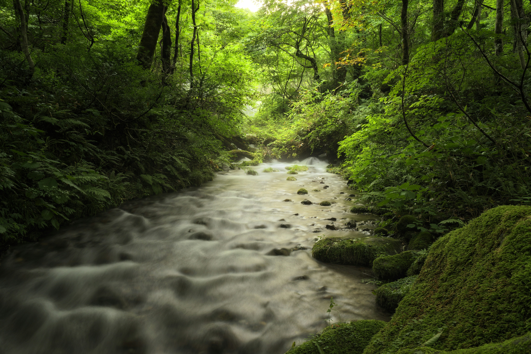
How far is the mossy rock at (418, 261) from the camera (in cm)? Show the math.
Opposite edges: (424, 249), (411, 275)
Actual size ≈ 35.0 cm
Size in pixels = √((424 − 411)² + (275 − 249)²) = 29 px
Focal length ≈ 270 px
Distance = focal length × actual size ÷ size in pixels = 270 × 35.0 ÷ 29 = 325.9 cm
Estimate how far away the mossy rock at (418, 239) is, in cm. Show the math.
Opposite edges: (408, 242), (432, 242)
Actual size ≈ 32.3 cm
Size in pixels = 432 − 408 = 24 px
Distance = focal length × actual size ÷ size in pixels = 270 × 32.3 ÷ 24 = 363.4 cm
